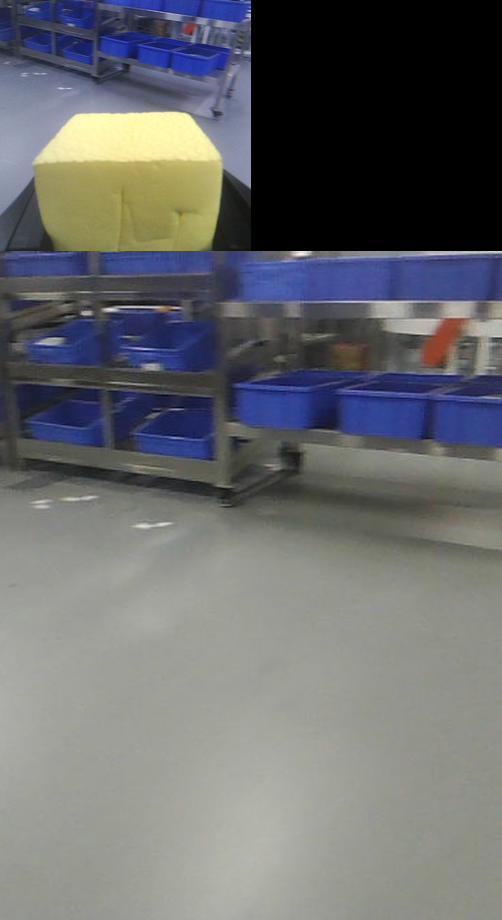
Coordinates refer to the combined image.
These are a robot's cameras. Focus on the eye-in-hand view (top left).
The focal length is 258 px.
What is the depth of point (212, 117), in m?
2.41
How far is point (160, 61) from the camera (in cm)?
241.9
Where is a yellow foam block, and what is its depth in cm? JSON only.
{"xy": [129, 183], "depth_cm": 7.6}
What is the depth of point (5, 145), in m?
1.78
